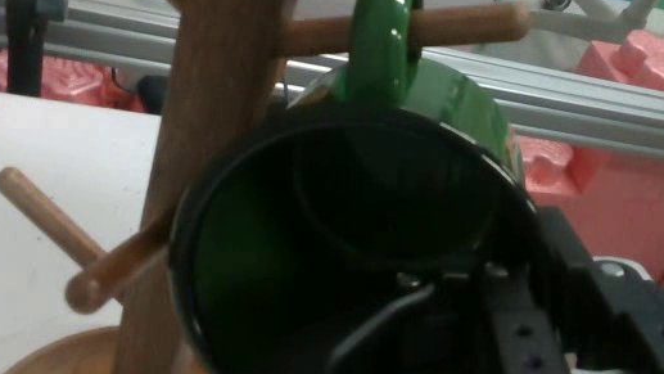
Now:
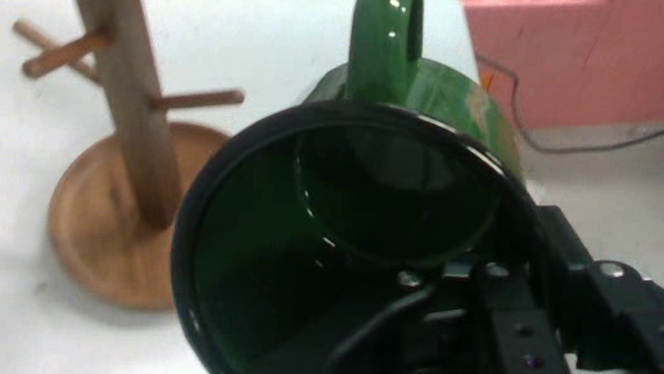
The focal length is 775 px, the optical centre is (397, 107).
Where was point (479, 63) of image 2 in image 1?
hidden
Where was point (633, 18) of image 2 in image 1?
[597, 215]
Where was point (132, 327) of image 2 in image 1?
out of view
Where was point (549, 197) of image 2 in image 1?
out of view
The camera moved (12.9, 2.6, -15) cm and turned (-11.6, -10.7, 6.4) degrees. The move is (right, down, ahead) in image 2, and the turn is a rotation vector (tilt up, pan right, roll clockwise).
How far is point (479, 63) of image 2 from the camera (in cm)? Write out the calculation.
Match in image 1: hidden, so can't triangulate
Estimated depth ~ 121.7 cm
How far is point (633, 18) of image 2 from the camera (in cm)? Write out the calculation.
Match in image 1: (597, 215)
Lens distortion: small
With the camera's turn undone = (597, 215) rotated by (11.6, 10.7, -6.4) degrees = (763, 26)
Shift in x = 763 - 633 = 130 px
Pixels from centre = 763 - 397 = 366 px
Depth = (focal length * move right - pixels from centre * move ahead) / shift = (775 * 12.9 - 366 * (-15)) / 130 = (9997.5 - (-5490)) / 130 = 15487.5 / 130 = 119.1 cm
